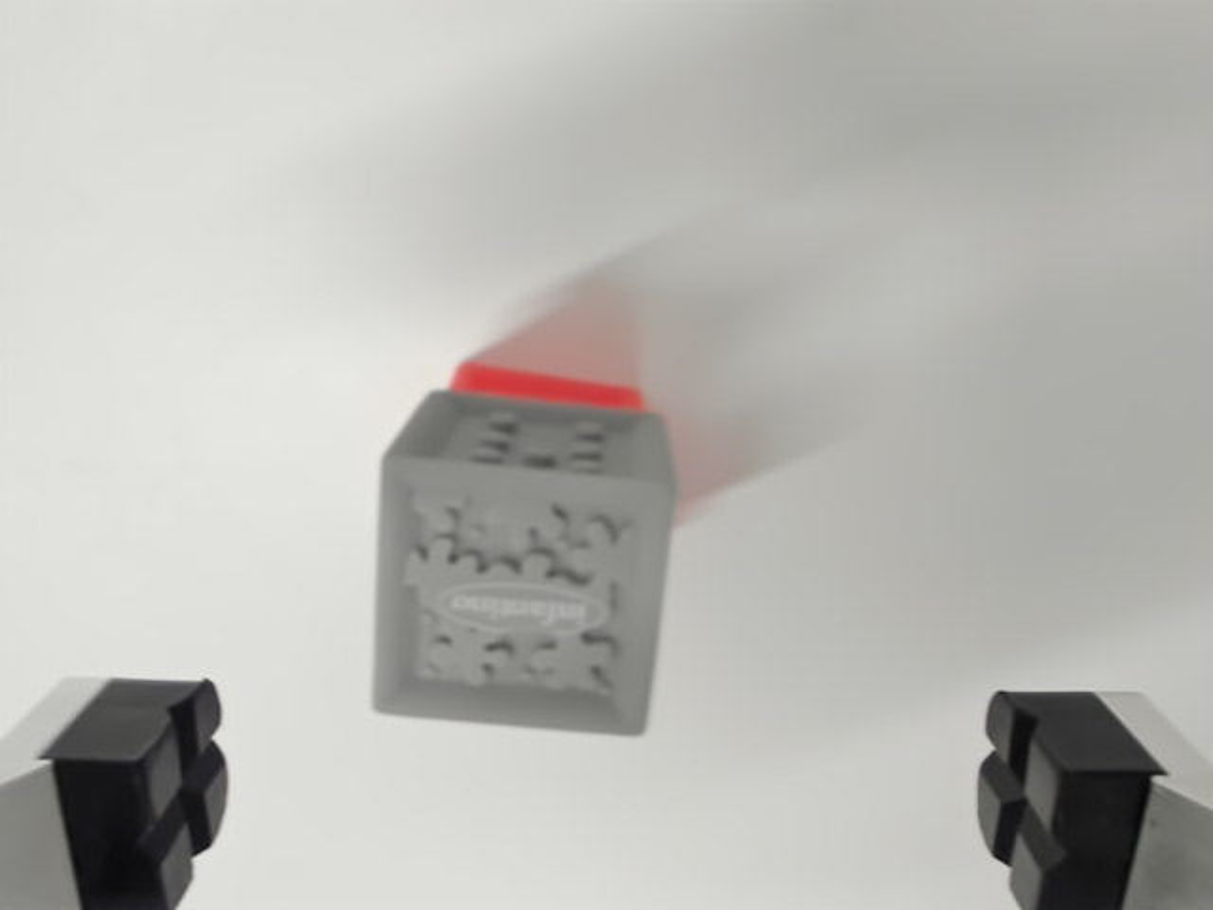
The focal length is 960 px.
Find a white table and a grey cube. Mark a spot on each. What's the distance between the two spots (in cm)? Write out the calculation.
White table: at (209, 247), depth ≈ 27.1 cm
Grey cube: at (522, 569), depth ≈ 18.5 cm
Offset in the image plane ≈ 12.6 cm
Depth offset = 27.1 - 18.5 = 8.6 cm
Total distance = √(offset in the image plane² + depth offset²) = √(12.6² + 8.6²) = 15.3 cm
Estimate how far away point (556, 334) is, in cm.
27.9
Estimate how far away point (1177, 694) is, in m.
0.315
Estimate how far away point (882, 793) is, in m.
0.326
